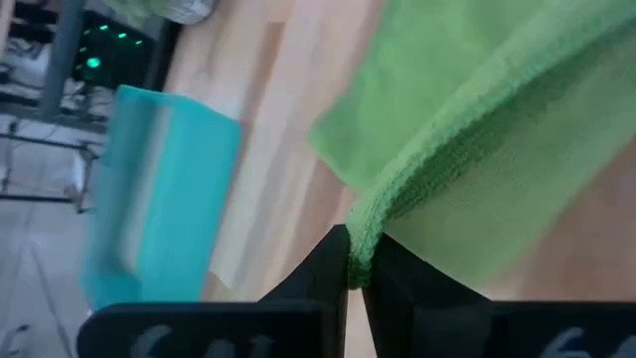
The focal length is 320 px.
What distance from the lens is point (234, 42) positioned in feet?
1.217

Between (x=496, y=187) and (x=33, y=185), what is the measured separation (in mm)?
4150

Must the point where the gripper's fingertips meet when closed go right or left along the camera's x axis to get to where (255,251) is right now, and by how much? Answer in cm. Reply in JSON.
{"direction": "left", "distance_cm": 7.3}

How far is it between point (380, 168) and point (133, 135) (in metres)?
0.384

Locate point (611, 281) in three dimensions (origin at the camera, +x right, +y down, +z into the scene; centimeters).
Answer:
(14.0, 4.8, 15.3)

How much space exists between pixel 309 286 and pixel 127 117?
0.468 meters

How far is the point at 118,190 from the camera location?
18.42 inches

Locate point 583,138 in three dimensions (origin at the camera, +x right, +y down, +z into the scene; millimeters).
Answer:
(133, -22, 161)

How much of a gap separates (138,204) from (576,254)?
19.98 inches

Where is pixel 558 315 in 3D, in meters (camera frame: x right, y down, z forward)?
(0.026, 0.014, 0.034)

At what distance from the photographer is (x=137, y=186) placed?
47.9 cm

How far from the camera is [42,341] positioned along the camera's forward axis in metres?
3.215

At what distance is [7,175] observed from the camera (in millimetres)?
3015

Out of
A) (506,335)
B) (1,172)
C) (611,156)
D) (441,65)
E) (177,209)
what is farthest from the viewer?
(1,172)

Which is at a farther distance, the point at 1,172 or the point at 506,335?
the point at 1,172

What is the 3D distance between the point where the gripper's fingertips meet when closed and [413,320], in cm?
5.3

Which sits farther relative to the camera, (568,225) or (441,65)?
(441,65)

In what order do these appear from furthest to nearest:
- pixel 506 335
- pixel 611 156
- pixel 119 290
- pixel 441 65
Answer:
pixel 119 290 > pixel 441 65 > pixel 611 156 > pixel 506 335

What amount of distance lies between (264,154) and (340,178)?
0.314 ft

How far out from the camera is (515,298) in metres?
0.179

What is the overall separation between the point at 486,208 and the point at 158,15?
47.2cm

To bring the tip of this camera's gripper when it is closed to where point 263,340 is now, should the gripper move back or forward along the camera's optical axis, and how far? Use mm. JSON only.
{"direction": "back", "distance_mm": 74}

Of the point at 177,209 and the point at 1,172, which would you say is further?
the point at 1,172

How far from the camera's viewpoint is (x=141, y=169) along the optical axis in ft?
1.562

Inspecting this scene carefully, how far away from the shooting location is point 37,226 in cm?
320.8

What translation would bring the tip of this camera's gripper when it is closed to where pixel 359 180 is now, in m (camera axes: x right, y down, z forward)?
(0.019, -0.020, 0.133)

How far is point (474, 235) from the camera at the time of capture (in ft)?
0.615
